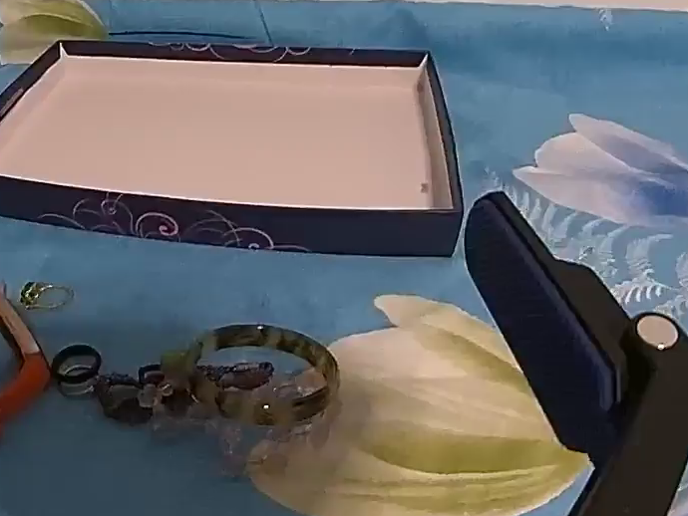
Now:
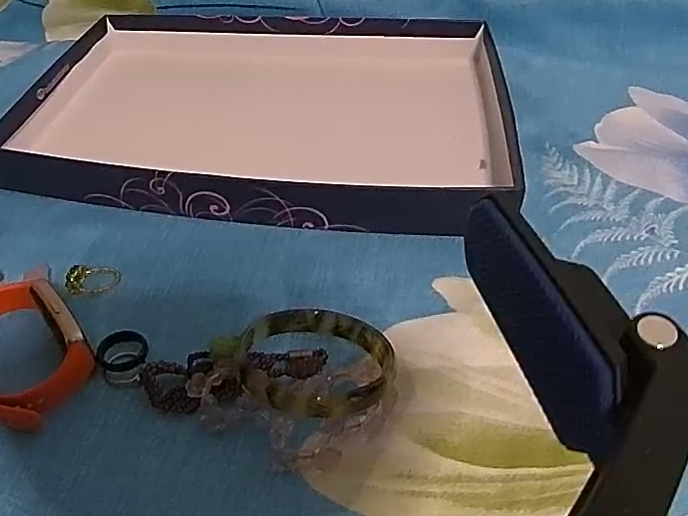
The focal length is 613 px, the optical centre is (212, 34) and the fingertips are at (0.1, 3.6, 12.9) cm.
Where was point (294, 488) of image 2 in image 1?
[244, 492]
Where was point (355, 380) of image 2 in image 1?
[299, 391]
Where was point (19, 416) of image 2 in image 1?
out of view
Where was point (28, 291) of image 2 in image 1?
out of view
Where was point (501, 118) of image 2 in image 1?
[441, 143]
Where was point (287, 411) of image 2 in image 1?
[236, 420]
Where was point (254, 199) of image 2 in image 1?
[202, 220]
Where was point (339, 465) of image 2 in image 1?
[287, 471]
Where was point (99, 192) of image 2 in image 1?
[52, 212]
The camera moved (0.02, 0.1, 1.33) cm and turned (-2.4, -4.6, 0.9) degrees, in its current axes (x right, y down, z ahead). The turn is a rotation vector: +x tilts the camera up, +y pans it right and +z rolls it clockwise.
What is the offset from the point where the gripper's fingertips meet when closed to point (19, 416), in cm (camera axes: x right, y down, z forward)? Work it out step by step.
Match in image 1: out of view, so can't triangulate
Depth by eye ≈ 19.2 cm
Right of the camera ≈ -7.4 cm
Down from the camera ≈ 14.6 cm
From the fingertips = (right, down, depth) - fingertips = (-7.4, 14.6, 19.2) - (0.1, 3.6, 12.9) = (-7.5, 11.0, 6.3) cm
Between the fingers? no
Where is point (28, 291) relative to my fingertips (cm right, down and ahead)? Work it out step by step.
Match in image 1: out of view, so can't triangulate
Depth by eye ≈ 24.9 cm
Right of the camera ≈ -8.3 cm
Down from the camera ≈ 11.5 cm
From the fingertips = (right, down, depth) - fingertips = (-8.3, 11.5, 24.9) - (0.1, 3.6, 12.9) = (-8.4, 7.9, 12.0) cm
Between the fingers? no
